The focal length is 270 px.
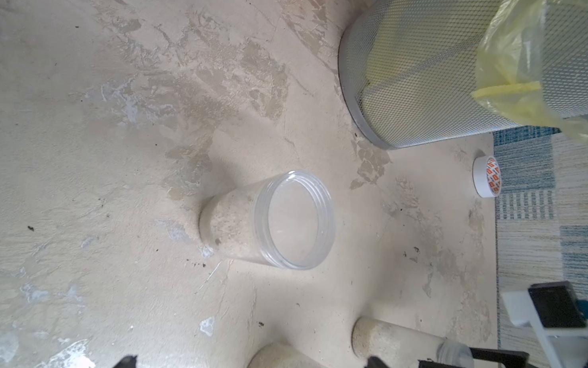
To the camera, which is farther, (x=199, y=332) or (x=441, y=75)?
(x=441, y=75)

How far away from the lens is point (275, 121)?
326mm

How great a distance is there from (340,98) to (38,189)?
36.4 centimetres

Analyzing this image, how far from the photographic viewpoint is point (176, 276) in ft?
0.778

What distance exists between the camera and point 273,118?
12.74 inches

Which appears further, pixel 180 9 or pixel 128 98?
pixel 180 9

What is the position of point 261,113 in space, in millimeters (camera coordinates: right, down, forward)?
(-41, -76, 313)

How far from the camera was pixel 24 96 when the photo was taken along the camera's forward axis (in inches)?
6.99

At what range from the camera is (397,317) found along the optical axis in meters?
0.452

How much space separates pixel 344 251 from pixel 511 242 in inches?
22.54

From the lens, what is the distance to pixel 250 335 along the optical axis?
0.282 m

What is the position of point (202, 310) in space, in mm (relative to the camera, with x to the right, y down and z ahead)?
(-92, 117, 250)

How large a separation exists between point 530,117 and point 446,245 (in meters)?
0.336

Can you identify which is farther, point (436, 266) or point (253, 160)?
point (436, 266)

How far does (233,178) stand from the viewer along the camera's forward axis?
283 millimetres

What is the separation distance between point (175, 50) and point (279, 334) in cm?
30.7

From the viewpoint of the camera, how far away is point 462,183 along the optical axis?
0.639 metres

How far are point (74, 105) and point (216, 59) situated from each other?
0.143 m

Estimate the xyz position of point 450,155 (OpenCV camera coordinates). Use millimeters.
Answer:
(316, -54, 611)

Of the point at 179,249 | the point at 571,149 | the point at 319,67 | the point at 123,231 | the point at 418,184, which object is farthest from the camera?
the point at 571,149

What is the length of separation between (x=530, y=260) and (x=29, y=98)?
936mm

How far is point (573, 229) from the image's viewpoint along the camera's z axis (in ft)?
2.195

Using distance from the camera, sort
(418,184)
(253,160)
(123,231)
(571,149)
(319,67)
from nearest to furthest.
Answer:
(123,231), (253,160), (319,67), (418,184), (571,149)
